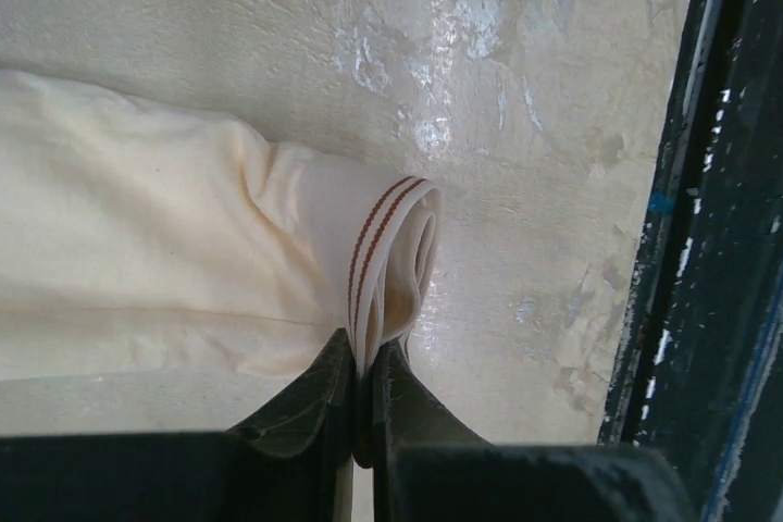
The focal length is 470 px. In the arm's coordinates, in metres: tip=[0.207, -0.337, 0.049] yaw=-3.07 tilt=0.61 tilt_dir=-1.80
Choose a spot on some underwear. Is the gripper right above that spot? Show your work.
Underwear: at (121, 250)
Where the gripper would land: (353, 299)
Gap right in the picture ≈ -0.077 m
Gap up in the picture ≈ 0.026 m
Picture right, in the arm's axes = (cos(yaw), sin(yaw)) = (cos(-3.07), sin(-3.07)) = (-0.997, -0.072)
Picture up, in the arm's axes = (-sin(yaw), cos(yaw)) = (0.072, -0.997)
Move = gap right × picture right + gap up × picture up = -0.077 × (-0.997, -0.072) + 0.026 × (0.072, -0.997) = (0.079, -0.020) m
Target = tip + move = (0.207, -0.337) + (0.079, -0.020) = (0.286, -0.357) m
Distance to move = √(0.079² + (-0.020)²) = 0.081 m
Lined up (within 0.02 m)? 0.081 ≥ 0.02, so no
